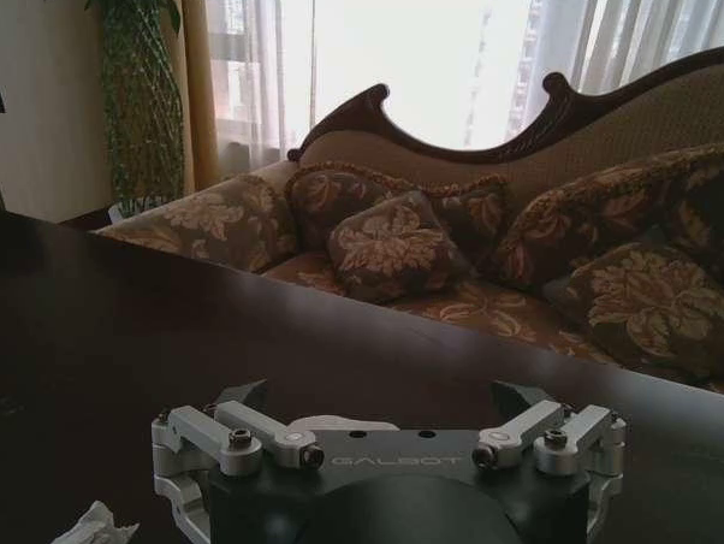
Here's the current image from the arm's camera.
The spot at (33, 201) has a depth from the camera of 230 centimetres.
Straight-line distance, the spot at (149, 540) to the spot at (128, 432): 8 centimetres.
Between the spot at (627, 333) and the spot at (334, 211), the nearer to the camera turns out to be the spot at (627, 333).
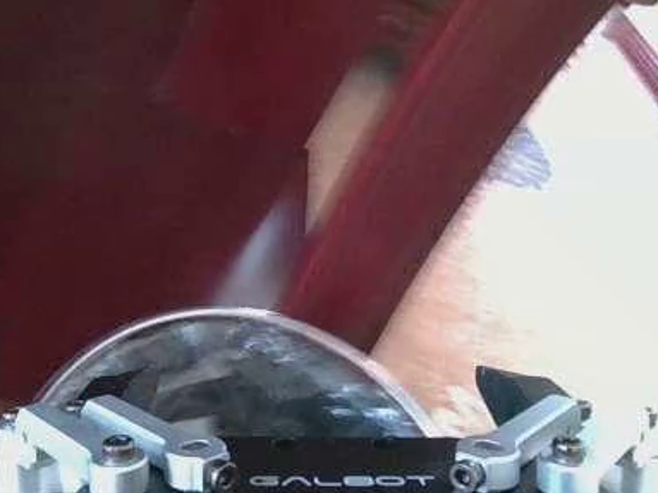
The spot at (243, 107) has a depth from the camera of 78 centimetres.
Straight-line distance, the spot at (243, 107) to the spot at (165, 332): 50 centimetres.
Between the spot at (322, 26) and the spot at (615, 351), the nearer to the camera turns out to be the spot at (322, 26).
